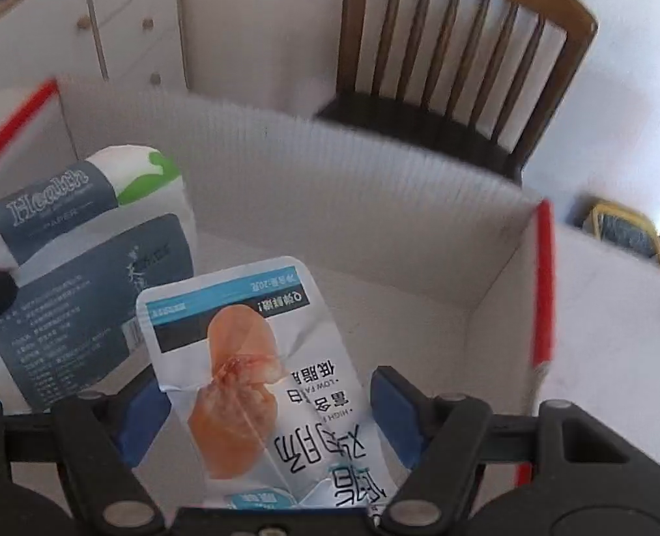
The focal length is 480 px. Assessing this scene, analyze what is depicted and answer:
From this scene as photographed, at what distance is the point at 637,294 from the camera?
13.20 inches

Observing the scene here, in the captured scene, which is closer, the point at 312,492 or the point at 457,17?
the point at 312,492

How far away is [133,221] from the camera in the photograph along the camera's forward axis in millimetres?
178

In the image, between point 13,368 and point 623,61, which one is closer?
point 13,368

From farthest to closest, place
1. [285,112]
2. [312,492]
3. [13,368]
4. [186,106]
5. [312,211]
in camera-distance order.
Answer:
[285,112] → [312,211] → [186,106] → [13,368] → [312,492]

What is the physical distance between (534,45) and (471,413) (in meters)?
0.869

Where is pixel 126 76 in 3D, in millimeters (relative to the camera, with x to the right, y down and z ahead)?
(-381, -368, 815)

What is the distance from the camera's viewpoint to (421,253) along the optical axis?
10.78 inches

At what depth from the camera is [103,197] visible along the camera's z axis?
0.544 ft

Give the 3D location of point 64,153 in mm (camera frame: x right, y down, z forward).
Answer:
(-167, -73, 269)

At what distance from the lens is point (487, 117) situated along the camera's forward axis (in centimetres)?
92.5

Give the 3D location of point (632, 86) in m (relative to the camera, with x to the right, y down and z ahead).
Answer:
(0.654, -0.373, 0.832)

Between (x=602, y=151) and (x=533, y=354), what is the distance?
1.026 m

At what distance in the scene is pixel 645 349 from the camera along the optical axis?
0.308 metres

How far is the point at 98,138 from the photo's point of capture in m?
0.265

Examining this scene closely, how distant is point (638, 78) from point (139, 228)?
3.405 ft

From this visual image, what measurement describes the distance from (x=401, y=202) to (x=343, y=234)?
45mm

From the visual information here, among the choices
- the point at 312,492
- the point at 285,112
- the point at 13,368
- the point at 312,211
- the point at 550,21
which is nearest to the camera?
the point at 312,492

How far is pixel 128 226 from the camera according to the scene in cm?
17.7

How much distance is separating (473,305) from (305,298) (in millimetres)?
173

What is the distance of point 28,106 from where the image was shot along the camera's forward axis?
0.724 feet

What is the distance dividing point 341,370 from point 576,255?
0.922 ft

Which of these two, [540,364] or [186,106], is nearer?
[540,364]
